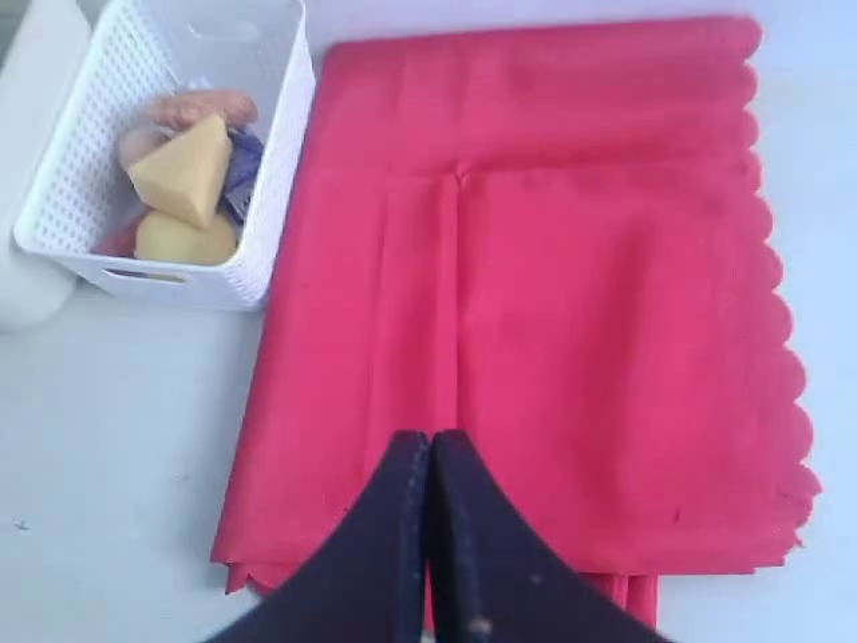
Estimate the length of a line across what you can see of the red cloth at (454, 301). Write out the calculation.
True size ≈ 34.3 cm
Edges: (271, 287), (791, 329)
Size in the image = sqrt((791 - 271)^2 + (329 - 287)^2) = 522 px
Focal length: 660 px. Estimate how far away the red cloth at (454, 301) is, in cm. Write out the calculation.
Distance = focal length * true size / size in the image = 660 * 34.3 / 522 = 43.4 cm
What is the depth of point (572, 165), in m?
0.476
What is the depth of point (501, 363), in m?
0.432
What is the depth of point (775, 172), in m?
0.474
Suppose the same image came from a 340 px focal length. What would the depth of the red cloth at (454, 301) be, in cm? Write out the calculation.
Distance = focal length * true size / size in the image = 340 * 34.3 / 522 = 22.3 cm
